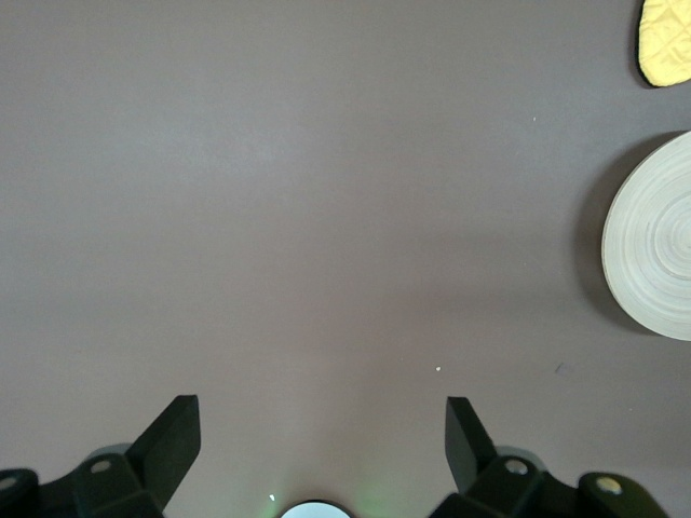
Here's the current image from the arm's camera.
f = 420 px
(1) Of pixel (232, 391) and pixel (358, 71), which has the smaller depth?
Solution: pixel (358, 71)
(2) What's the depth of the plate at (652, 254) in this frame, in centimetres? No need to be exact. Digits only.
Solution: 60
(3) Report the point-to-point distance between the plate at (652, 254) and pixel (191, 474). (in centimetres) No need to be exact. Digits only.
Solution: 80
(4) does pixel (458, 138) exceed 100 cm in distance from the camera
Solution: no
